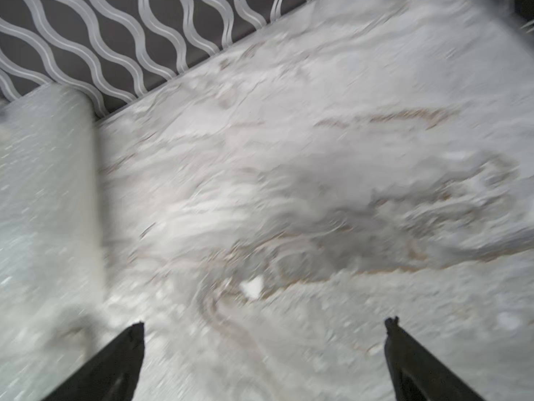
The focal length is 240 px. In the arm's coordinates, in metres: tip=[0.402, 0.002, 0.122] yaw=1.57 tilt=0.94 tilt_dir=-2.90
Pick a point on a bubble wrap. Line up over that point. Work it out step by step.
Bubble wrap: pixel (17, 281)
Going straight down, the gripper lands at: (314, 336)
Gap right in the image ≈ -0.233 m
Gap up in the image ≈ 0.037 m
Image right, in the arm's axes = (cos(yaw), sin(yaw)) = (cos(1.57), sin(1.57)) = (0.001, 1.000)
Image up, in the arm's axes = (-sin(yaw), cos(yaw)) = (-1.000, 0.001)
Move = gap right · image right + gap up · image up = -0.233 · (0.001, 1.000) + 0.037 · (-1.000, 0.001) = (-0.037, -0.233) m
New position = tip + move = (0.402, 0.002) + (-0.037, -0.233) = (0.365, -0.231) m
Distance to move = √((-0.037)² + (-0.233)²) = 0.236 m
Already lined up (within 0.02 m)? 0.236 ≥ 0.02, so no
